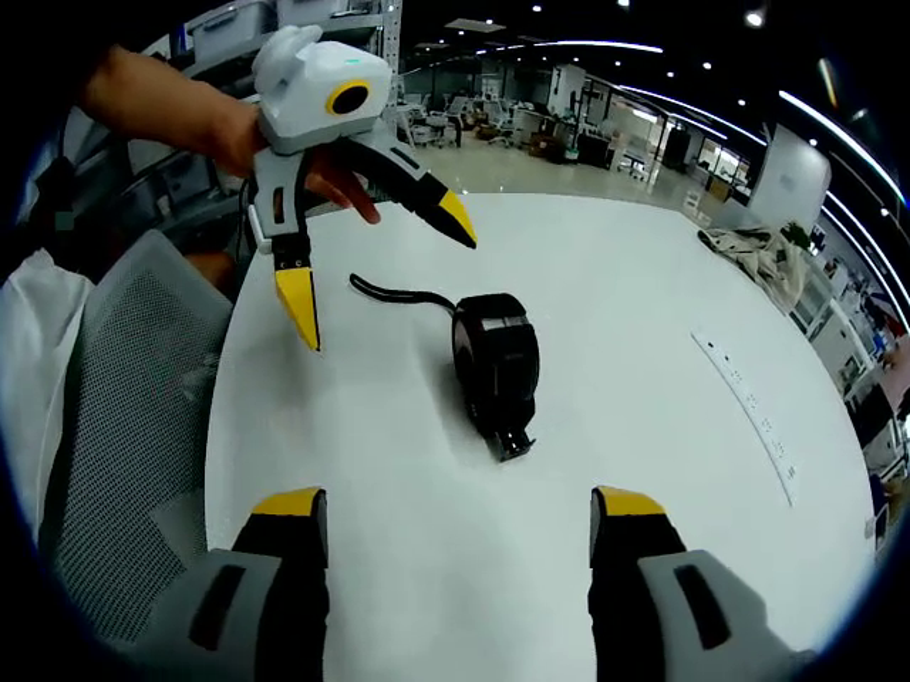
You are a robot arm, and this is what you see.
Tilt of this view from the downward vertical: 42 degrees
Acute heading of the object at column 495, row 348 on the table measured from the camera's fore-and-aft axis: 40 degrees
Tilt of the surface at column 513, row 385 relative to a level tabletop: 66 degrees
